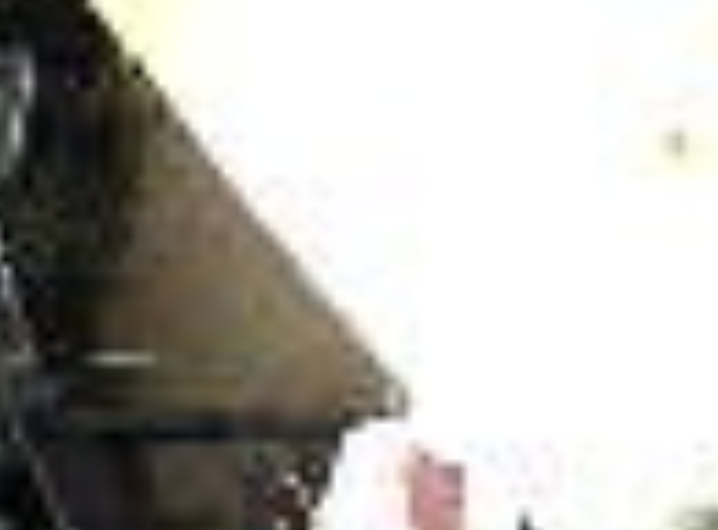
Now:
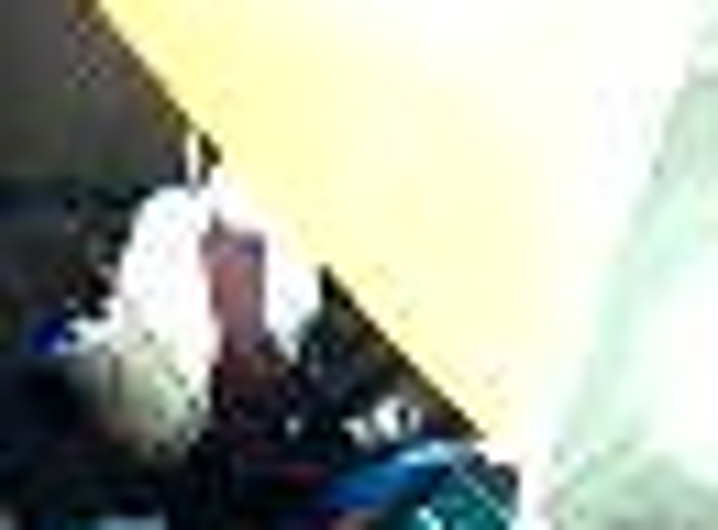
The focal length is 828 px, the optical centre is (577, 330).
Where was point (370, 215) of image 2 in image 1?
[543, 442]
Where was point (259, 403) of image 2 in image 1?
out of view
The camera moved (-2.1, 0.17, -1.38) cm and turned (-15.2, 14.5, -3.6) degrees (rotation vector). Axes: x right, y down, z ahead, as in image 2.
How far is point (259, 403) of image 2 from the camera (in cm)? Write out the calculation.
Same point in image 1: out of view, so can't triangulate
Depth by eye ≈ 117.3 cm
